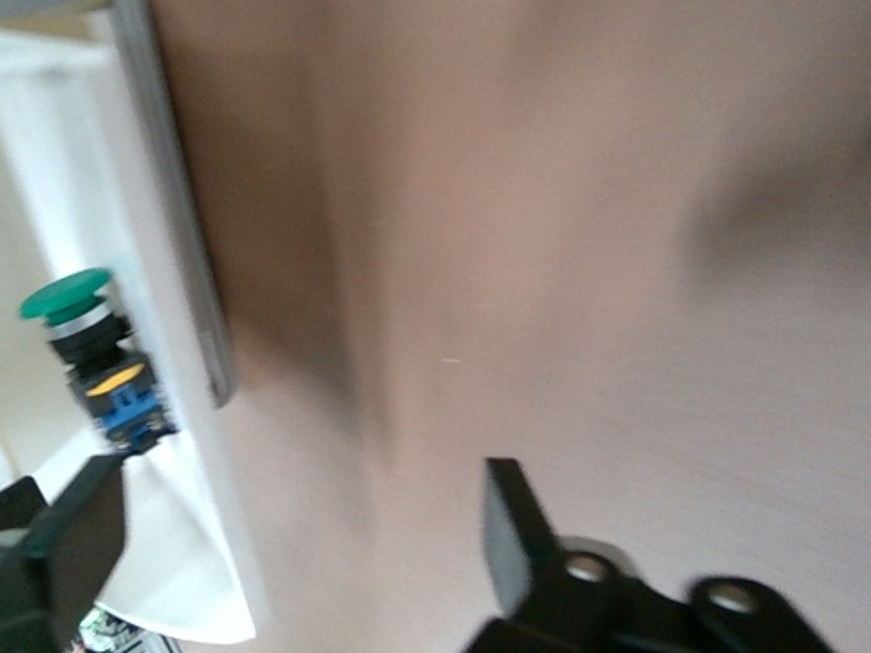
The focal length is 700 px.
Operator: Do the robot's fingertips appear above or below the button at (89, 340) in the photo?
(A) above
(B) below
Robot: B
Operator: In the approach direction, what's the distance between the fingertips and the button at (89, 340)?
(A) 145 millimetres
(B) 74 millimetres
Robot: A
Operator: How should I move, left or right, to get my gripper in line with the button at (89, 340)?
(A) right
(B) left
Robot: B
